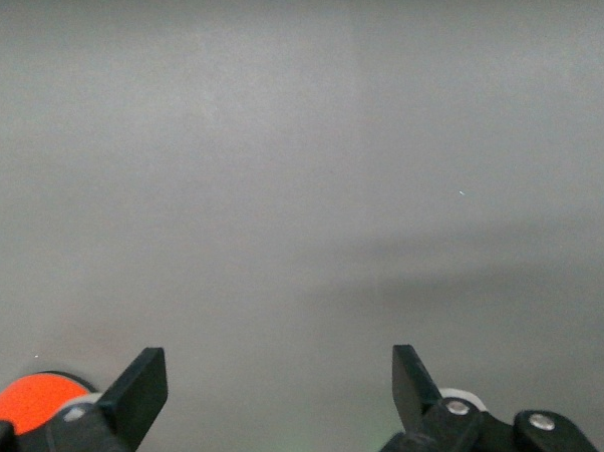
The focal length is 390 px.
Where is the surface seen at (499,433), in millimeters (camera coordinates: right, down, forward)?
(52, 55, 102)

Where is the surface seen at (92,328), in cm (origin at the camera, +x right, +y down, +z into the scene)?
(-33.8, 16.6, 62.8)

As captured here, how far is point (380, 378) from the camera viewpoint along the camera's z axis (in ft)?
2.049

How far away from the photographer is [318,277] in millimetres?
596

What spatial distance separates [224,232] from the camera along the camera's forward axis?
1.931 feet

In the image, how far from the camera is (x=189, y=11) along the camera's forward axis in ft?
1.737

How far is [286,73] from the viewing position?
54.1 centimetres

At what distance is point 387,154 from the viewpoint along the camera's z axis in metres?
0.557

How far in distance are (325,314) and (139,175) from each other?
13.79 inches

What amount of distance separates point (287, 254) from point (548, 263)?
1.293ft

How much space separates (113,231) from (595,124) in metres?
0.720

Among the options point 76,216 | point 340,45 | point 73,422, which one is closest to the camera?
point 73,422

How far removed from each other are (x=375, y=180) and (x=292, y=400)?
0.381 m

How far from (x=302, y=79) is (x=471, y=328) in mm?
454

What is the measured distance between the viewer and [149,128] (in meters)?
0.562

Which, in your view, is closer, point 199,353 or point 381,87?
point 381,87

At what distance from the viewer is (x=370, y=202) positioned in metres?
0.571

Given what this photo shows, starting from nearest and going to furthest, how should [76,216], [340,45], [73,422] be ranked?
[73,422] < [340,45] < [76,216]

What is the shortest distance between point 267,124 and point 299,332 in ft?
1.055

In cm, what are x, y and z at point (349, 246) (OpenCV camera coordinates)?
(7.2, 3.0, 58.5)

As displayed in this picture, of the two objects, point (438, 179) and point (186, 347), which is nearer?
point (438, 179)

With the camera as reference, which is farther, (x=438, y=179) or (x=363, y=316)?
(x=363, y=316)

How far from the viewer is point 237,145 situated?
563mm
